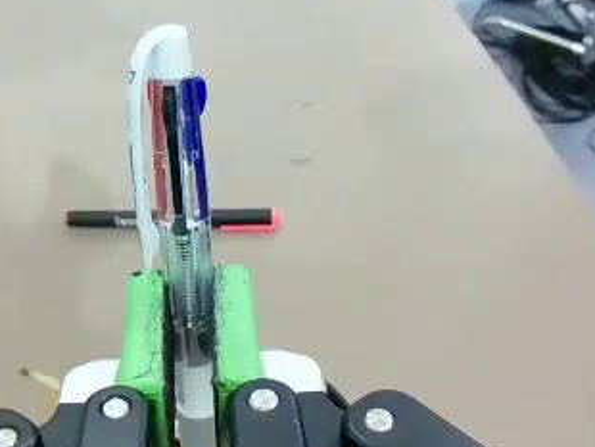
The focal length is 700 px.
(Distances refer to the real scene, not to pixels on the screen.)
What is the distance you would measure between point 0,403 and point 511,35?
1.830m

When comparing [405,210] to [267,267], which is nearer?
[267,267]

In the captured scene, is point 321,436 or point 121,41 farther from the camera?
point 121,41

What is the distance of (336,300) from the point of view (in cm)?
39.5

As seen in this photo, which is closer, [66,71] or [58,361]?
[58,361]

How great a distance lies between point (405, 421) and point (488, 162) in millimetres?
405

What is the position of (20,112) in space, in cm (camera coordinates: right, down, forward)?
(-20.0, -8.0, 47.3)

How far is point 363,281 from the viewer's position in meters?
0.406

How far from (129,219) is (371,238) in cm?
14.7

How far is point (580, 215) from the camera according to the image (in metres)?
0.452

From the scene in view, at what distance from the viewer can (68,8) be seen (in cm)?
56.2

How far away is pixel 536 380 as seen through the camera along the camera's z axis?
0.370 m

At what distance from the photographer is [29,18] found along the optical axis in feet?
1.806

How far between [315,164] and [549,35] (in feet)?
5.115

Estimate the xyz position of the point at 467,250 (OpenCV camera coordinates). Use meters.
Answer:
(0.106, 0.018, 0.427)

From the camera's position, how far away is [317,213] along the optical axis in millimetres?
436

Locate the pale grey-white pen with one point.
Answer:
(171, 165)

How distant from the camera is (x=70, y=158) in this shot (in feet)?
1.474
